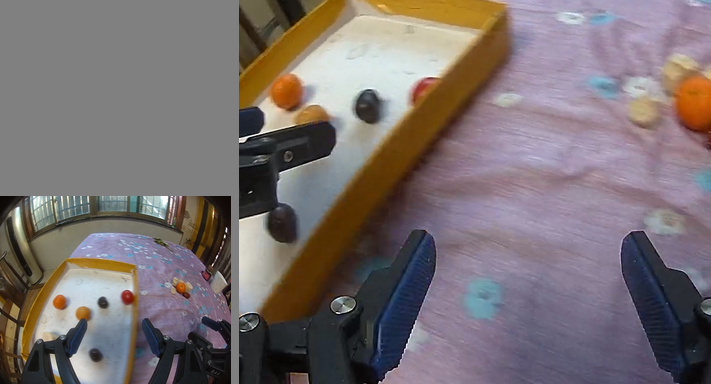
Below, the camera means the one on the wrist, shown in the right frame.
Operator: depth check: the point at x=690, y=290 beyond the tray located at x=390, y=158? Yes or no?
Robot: No
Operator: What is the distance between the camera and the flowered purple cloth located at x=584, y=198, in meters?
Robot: 0.195 meters
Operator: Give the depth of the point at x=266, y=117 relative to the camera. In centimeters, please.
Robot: 31.2 centimeters
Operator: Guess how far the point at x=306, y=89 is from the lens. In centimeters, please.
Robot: 31.8 centimeters
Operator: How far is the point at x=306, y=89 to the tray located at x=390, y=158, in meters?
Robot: 0.180 meters
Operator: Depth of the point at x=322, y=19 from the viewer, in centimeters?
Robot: 34.1 centimeters
